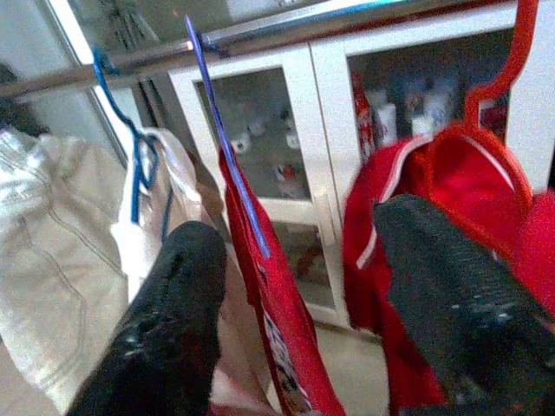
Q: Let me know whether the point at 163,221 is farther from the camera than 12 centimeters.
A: Yes.
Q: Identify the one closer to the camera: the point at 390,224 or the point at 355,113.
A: The point at 390,224.
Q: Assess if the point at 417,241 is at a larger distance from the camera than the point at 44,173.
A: No.
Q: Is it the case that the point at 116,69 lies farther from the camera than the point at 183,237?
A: Yes.
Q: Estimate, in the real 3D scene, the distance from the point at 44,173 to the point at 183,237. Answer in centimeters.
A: About 37.0 centimeters.
